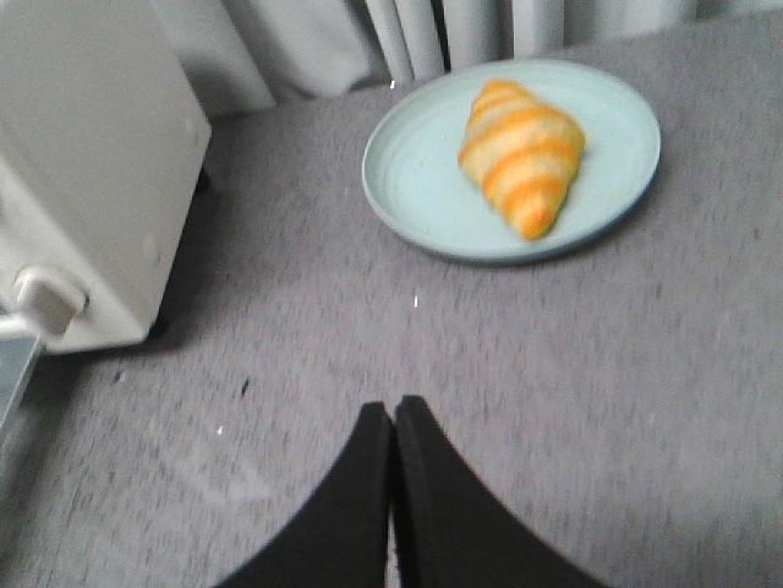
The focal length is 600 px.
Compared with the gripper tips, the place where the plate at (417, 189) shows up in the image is higher.
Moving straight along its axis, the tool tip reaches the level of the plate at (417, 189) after 331 millimeters.
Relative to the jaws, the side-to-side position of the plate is 20 millimeters right.
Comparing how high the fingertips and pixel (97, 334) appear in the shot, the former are lower.
